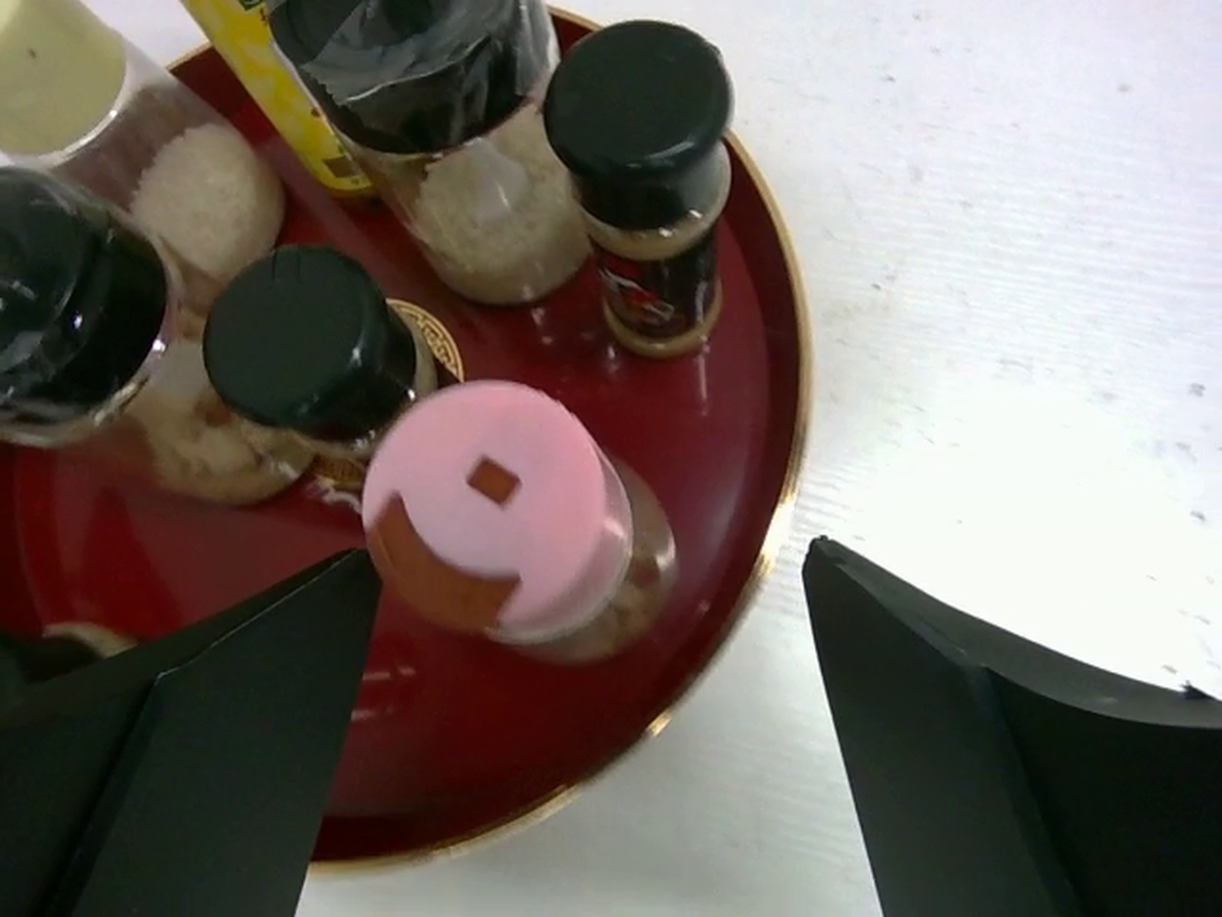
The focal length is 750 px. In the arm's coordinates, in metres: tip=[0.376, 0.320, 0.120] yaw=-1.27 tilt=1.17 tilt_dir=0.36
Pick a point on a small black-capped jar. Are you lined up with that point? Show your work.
Small black-capped jar: pixel (638, 106)
Going straight down, the gripper lands at: (589, 562)
Error right in the picture ≈ 0.014 m
Error up in the picture ≈ 0.093 m
Picture right, in the arm's axes = (cos(yaw), sin(yaw)) = (cos(-1.27), sin(-1.27)) = (0.296, -0.955)
Picture up, in the arm's axes = (-sin(yaw), cos(yaw)) = (0.955, 0.296)
Move = error right · picture right + error up · picture up = 0.014 · (0.296, -0.955) + 0.093 · (0.955, 0.296) = (0.093, 0.014) m
Goal = tip + move = (0.376, 0.320) + (0.093, 0.014) = (0.469, 0.334) m
Length of the move = √(0.093² + 0.014²) = 0.094 m
Lined up (within 0.02 m)? 0.094 ≥ 0.02, so no
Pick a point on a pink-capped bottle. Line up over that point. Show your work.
Pink-capped bottle: pixel (520, 539)
Going straight down, the gripper lands at: (589, 562)
Error right in the picture ≈ -0.010 m
Error up in the picture ≈ 0.001 m
Picture right, in the arm's axes = (cos(yaw), sin(yaw)) = (cos(-1.27), sin(-1.27)) = (0.296, -0.955)
Picture up, in the arm's axes = (-sin(yaw), cos(yaw)) = (0.955, 0.296)
Move = error right · picture right + error up · picture up = -0.010 · (0.296, -0.955) + 0.001 · (0.955, 0.296) = (-0.002, 0.010) m
Goal = tip + move = (0.376, 0.320) + (-0.002, 0.010) = (0.374, 0.330) m
Length of the move = √((-0.002)² + 0.010²) = 0.010 m
Lined up to begin with (within 0.02 m)? 0.010 < 0.02, so yes
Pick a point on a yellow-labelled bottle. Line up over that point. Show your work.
Yellow-labelled bottle: pixel (302, 123)
Going straight down, the gripper lands at: (589, 562)
Error right in the picture ≈ -0.097 m
Error up in the picture ≈ 0.147 m
Picture right, in the arm's axes = (cos(yaw), sin(yaw)) = (cos(-1.27), sin(-1.27)) = (0.296, -0.955)
Picture up, in the arm's axes = (-sin(yaw), cos(yaw)) = (0.955, 0.296)
Move = error right · picture right + error up · picture up = -0.097 · (0.296, -0.955) + 0.147 · (0.955, 0.296) = (0.112, 0.136) m
Goal = tip + move = (0.376, 0.320) + (0.112, 0.136) = (0.488, 0.456) m
Length of the move = √(0.112² + 0.136²) = 0.176 m
Lined up to begin with (within 0.02 m)? 0.176 ≥ 0.02, so no
